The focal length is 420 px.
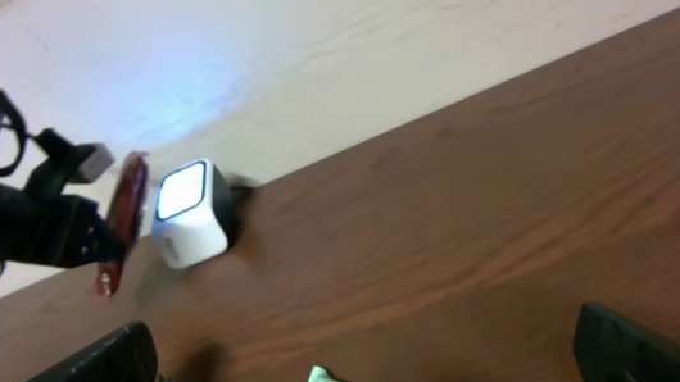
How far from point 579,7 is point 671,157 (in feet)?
0.961

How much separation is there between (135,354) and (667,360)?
0.329 feet

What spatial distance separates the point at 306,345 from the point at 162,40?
16.79 inches

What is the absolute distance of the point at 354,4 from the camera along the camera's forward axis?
518 mm

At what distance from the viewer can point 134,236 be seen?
46.7 cm

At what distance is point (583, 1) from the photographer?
20.49 inches

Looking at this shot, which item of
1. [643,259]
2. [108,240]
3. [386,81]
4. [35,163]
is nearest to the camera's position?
[643,259]

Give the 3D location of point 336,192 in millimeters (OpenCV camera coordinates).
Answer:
(-3, 3, 517)

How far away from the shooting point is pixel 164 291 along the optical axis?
50.2cm

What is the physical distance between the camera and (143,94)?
57.3 cm

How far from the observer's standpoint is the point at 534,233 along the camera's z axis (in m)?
0.320

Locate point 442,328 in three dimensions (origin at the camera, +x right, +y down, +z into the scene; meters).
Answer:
(0.072, 0.097, 0.289)

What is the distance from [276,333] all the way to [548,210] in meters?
0.252

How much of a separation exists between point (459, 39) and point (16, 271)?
0.810 metres

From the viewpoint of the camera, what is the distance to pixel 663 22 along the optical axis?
0.514m

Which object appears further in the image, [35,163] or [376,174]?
[35,163]

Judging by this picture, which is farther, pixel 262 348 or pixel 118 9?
pixel 118 9

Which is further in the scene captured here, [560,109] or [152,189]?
[152,189]

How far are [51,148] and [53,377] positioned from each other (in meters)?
0.414

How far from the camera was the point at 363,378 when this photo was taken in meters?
0.285

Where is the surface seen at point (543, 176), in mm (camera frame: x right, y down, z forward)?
(185, -13, 372)

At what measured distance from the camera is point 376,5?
519mm

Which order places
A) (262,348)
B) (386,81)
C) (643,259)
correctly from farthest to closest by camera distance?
(386,81) > (262,348) > (643,259)
